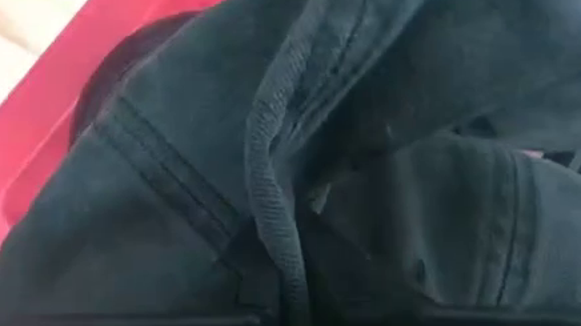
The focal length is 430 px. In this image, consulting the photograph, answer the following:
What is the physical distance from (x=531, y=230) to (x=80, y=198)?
0.414 feet

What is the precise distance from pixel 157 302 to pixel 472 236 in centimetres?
9.2

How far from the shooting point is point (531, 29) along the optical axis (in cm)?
11.6

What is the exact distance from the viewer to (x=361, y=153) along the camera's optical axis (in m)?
0.12

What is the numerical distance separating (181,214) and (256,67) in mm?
38

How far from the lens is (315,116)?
9.8cm

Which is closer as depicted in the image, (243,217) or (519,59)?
(243,217)

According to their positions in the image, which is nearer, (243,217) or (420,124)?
(243,217)

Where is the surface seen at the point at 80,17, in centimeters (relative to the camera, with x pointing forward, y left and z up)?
(19.9, 10.3, 7.1)

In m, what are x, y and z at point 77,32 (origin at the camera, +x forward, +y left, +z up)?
(0.200, 0.104, 0.064)

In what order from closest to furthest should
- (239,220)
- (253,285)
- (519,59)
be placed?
(253,285)
(239,220)
(519,59)

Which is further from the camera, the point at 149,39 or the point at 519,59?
the point at 149,39

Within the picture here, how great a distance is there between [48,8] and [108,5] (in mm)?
29

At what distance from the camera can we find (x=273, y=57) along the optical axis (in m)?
0.10

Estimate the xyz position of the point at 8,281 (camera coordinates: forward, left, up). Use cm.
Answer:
(9.7, 6.8, -2.9)

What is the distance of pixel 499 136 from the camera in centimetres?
14.2

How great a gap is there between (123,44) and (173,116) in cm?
12.5

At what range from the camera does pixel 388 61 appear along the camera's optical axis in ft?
0.36

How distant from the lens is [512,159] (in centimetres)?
14.0

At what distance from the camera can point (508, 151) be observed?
142mm

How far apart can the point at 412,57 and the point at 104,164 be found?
8.0 cm

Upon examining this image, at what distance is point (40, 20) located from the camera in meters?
0.20

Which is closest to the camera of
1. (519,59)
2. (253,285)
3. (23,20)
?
(253,285)
